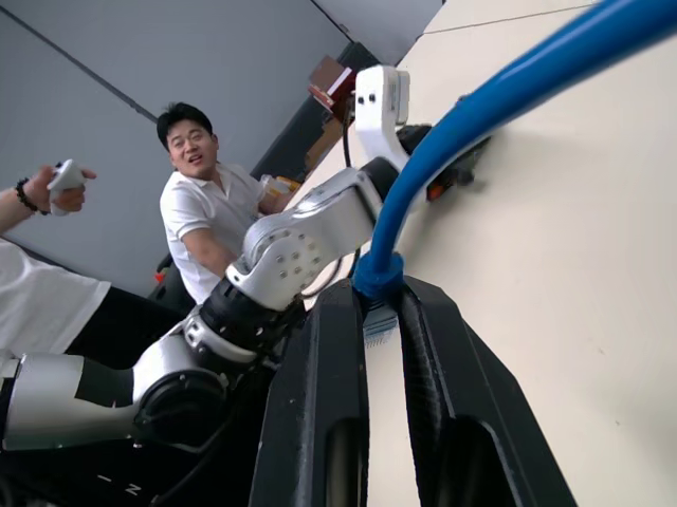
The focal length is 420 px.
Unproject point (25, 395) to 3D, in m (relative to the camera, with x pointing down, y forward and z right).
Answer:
(0.096, 0.277, -0.206)

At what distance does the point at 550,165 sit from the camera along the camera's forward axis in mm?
286

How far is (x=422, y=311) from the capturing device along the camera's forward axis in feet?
0.25

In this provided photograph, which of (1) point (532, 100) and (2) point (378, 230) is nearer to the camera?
(1) point (532, 100)

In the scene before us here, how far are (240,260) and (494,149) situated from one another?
0.749ft

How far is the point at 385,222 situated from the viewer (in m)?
0.08

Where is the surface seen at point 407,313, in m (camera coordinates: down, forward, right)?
(0.012, 0.083, 0.015)

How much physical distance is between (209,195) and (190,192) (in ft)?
0.16

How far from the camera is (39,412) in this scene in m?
0.28

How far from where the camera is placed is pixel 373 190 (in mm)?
314

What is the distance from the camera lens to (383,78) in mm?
297

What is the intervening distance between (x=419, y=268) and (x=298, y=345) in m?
0.28

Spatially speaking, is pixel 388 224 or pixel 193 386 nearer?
pixel 388 224

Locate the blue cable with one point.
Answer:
(476,117)

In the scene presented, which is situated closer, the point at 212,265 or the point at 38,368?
the point at 38,368

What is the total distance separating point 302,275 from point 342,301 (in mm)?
235

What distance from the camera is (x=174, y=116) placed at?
1.06m

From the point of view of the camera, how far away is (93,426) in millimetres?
295
